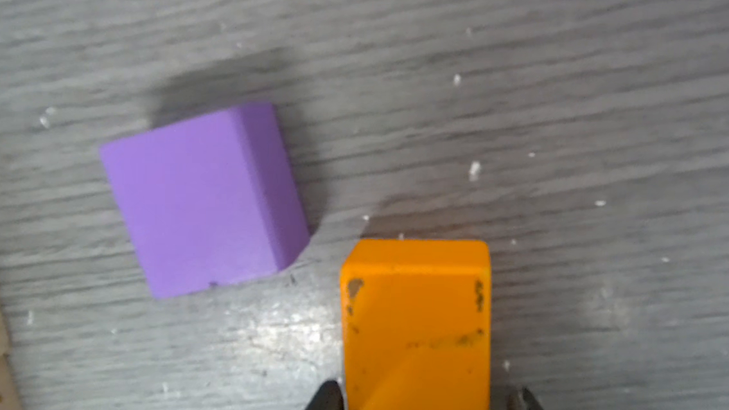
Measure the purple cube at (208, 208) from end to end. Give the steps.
True span ~ 2.9 cm
Endpoints: (184, 121), (230, 283)
Apparent span = sqrt((230 - 184)**2 + (283 - 121)**2) = 168 px
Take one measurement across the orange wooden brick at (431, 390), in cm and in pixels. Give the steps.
True span ~ 2.7 cm
Endpoints: (346, 390), (489, 390)
Apparent span = 489 - 346 = 143 px
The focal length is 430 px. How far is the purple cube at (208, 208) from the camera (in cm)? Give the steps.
Depth = focal length * true span / apparent span = 430 * 2.9 / 168 = 7.4 cm
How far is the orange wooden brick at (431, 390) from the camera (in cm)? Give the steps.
Depth = focal length * true span / apparent span = 430 * 2.7 / 143 = 8.1 cm
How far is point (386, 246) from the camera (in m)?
0.087
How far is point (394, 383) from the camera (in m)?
0.081
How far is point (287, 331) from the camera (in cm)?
10.0
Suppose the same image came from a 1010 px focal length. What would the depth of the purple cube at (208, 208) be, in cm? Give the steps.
Depth = focal length * true span / apparent span = 1010 * 2.9 / 168 = 17.4 cm
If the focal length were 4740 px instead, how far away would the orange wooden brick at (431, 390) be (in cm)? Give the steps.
Depth = focal length * true span / apparent span = 4740 * 2.7 / 143 = 89.5 cm
